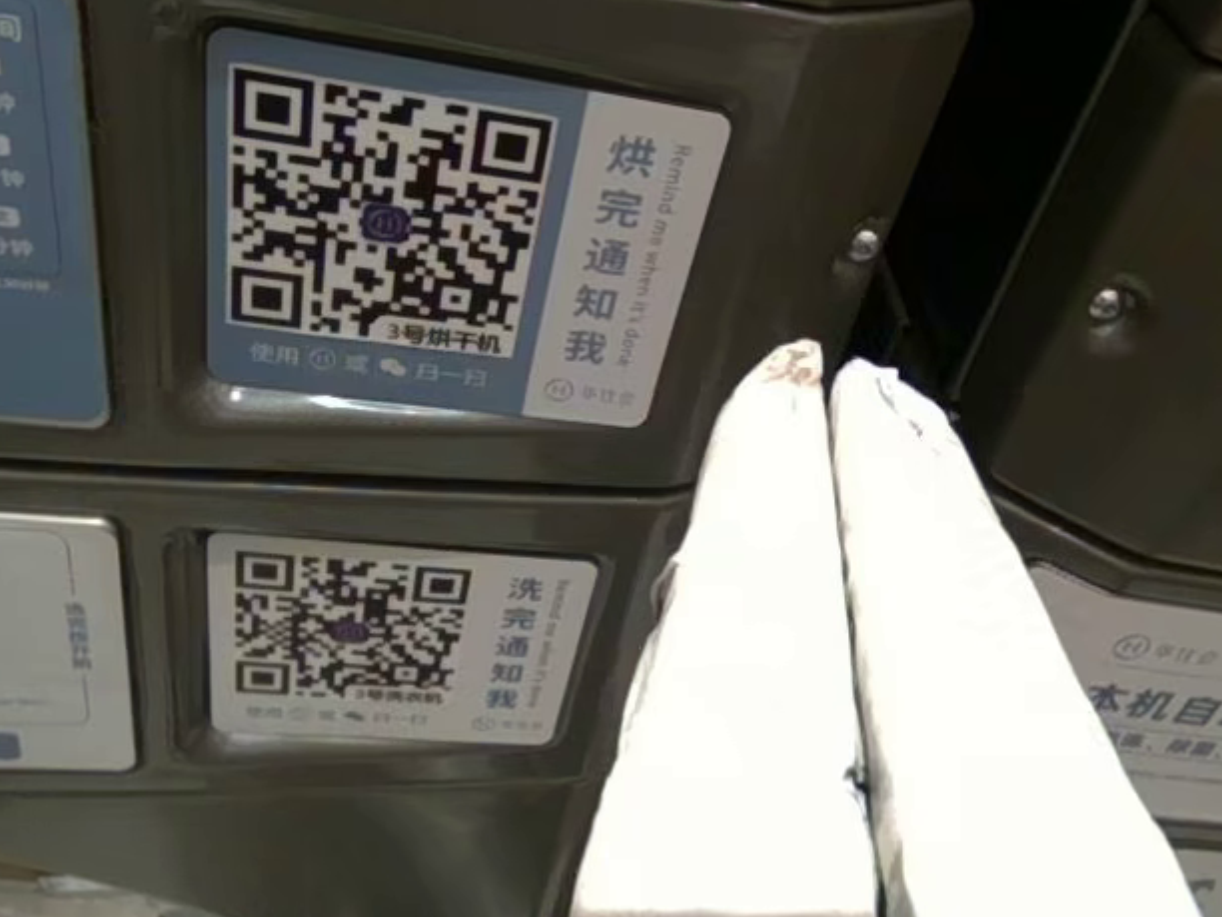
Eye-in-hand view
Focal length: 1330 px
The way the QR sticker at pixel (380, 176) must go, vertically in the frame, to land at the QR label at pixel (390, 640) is down.
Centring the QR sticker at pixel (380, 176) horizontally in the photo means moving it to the right.
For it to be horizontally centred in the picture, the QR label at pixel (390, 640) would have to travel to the right.
